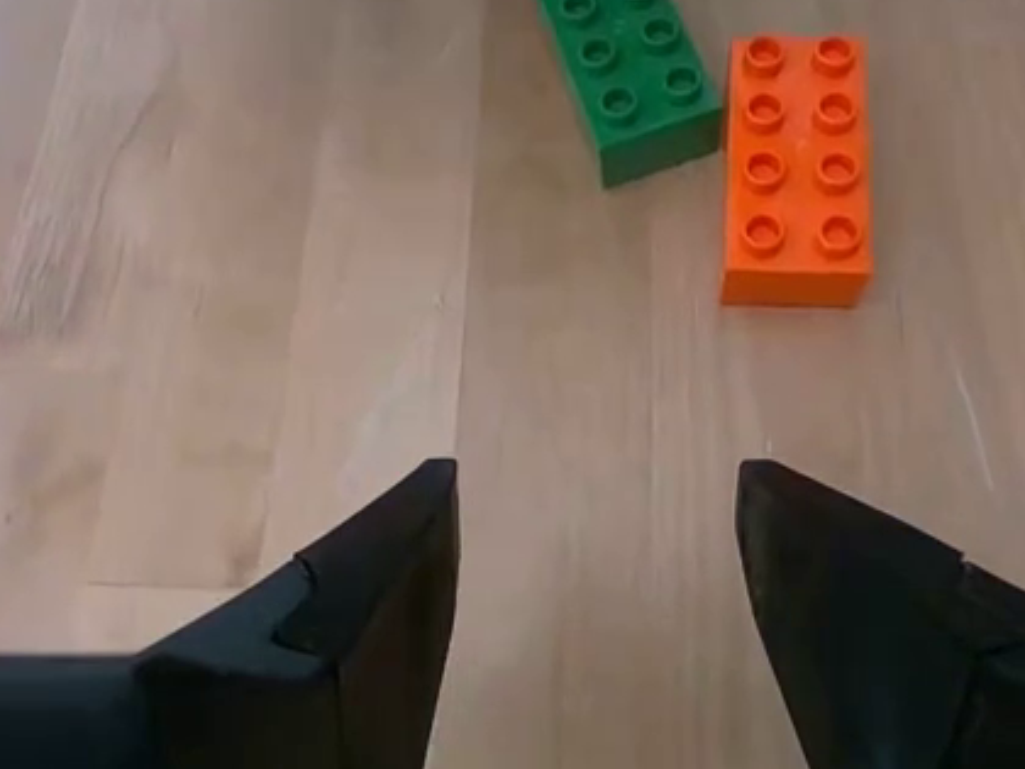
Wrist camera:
Please estimate the real-world length of the orange block at <796, 213>, taking its longest visible dimension.
6.6 centimeters.

How much jaw opening does the orange block at <796, 213> require?
3.0 centimeters.

So how far is the green block at <650, 106> from the orange block at <796, 213>?
4.5 centimeters.

If I'm looking through this camera, how far away is the orange block at <796, 213>?
17.7 centimeters.

